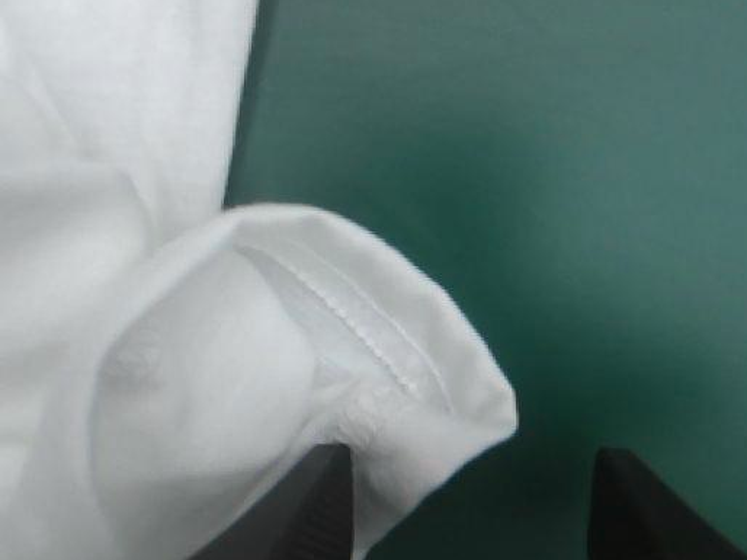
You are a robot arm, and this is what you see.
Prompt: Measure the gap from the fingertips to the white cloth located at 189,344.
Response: 2.1 in.

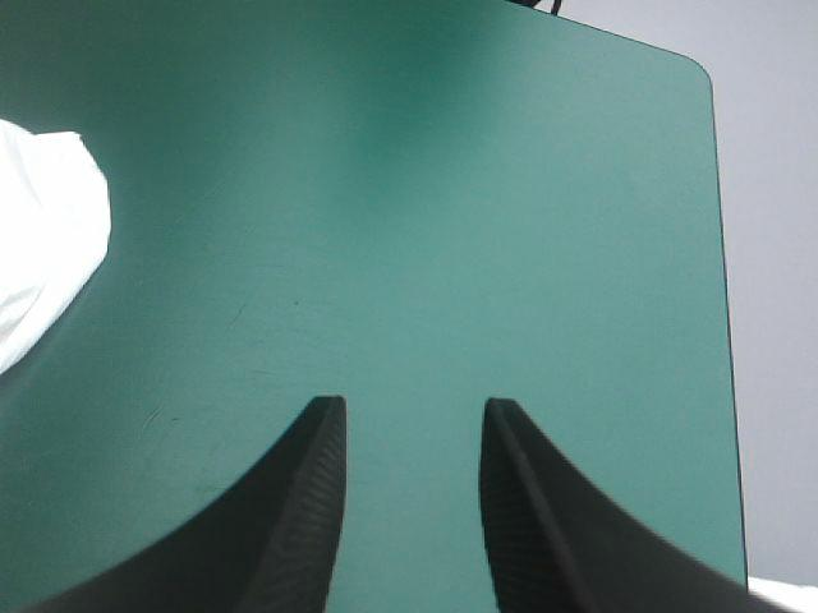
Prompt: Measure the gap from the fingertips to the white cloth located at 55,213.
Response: 15.3 in.

